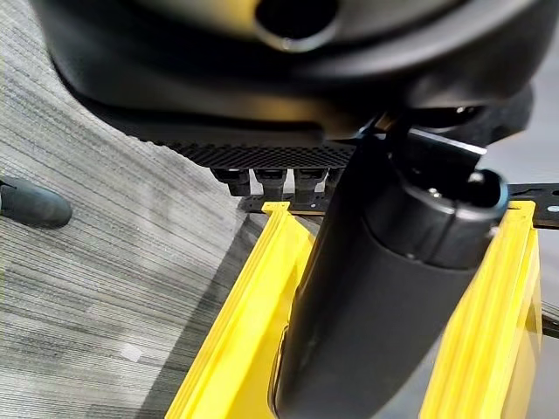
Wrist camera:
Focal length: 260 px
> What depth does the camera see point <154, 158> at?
~58 cm
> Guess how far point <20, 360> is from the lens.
~47 cm
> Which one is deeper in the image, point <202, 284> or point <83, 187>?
Point <202, 284>
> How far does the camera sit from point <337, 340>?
~8 cm
